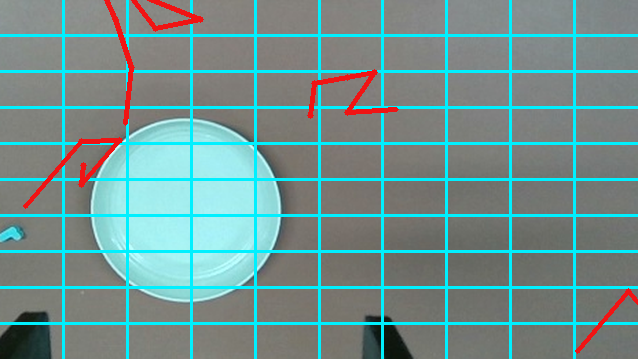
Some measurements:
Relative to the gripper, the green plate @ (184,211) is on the left.
